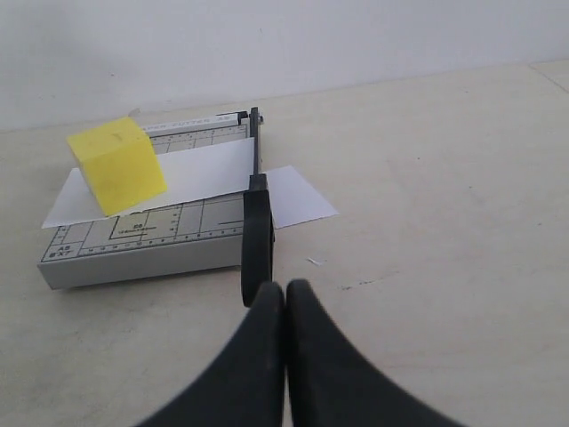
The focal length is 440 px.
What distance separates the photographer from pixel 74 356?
331mm

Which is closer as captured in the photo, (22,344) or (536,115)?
(22,344)

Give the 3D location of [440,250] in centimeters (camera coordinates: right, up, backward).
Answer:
(13.3, -4.7, -37.2)

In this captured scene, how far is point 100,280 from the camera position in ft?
1.25

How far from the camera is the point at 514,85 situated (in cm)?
60.7

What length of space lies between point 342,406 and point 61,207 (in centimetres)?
42.8

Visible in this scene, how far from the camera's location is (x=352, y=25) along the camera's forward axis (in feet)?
2.02

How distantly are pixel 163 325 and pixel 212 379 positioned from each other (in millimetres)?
293

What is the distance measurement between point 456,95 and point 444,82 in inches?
1.94

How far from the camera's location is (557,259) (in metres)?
0.35

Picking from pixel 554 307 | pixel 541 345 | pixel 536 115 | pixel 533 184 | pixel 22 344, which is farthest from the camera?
pixel 536 115

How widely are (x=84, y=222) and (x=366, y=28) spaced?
45.1 centimetres

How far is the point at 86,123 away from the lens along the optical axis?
685 mm

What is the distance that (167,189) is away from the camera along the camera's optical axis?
16.98 inches

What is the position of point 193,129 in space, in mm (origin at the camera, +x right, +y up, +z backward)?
(-108, 78, -528)

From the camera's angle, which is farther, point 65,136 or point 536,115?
point 65,136

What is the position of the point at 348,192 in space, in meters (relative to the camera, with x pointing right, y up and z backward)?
(0.067, 0.002, -0.453)

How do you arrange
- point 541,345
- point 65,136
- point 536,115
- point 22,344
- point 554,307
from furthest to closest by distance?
point 65,136, point 536,115, point 22,344, point 554,307, point 541,345

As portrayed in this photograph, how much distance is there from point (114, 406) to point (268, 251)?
145 mm

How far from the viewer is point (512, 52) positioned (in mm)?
652

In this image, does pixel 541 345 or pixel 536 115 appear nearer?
pixel 541 345

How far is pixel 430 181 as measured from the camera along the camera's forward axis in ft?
1.48

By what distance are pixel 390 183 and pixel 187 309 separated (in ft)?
0.78
